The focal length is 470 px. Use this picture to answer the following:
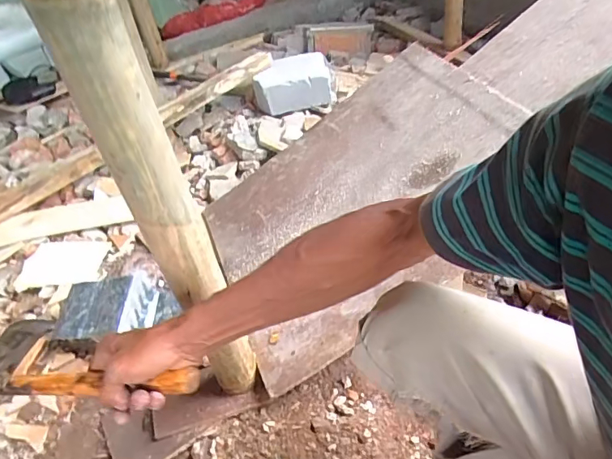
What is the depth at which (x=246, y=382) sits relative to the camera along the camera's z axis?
74.9cm

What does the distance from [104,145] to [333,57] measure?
1.477 meters

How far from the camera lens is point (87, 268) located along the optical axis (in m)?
1.010

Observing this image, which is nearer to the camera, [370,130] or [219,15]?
[370,130]

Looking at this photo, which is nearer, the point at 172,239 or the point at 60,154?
the point at 172,239

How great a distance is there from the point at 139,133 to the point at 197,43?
1.875 m

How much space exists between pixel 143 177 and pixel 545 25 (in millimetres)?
733

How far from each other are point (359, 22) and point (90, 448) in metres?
1.721

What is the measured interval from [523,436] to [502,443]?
1.9 cm

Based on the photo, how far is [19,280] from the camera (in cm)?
101.1

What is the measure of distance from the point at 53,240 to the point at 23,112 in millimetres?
915

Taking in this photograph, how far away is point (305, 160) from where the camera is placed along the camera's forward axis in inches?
38.92

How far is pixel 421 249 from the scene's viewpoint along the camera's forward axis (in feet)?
1.444

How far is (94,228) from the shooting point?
3.641 ft

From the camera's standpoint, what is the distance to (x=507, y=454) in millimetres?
417

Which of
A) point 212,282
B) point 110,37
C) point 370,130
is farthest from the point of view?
point 370,130

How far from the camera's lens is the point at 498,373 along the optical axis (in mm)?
403

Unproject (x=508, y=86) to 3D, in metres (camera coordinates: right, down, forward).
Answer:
(0.350, -0.247, 0.798)

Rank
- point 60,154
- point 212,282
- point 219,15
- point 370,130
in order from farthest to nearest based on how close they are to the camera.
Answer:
1. point 219,15
2. point 60,154
3. point 370,130
4. point 212,282

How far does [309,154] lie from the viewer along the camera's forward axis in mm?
995

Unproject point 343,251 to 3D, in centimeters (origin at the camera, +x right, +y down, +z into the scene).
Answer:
(3.6, 2.1, 44.5)

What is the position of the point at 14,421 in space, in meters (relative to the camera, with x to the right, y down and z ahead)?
(-0.463, 0.304, 0.746)

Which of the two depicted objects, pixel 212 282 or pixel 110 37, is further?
pixel 212 282
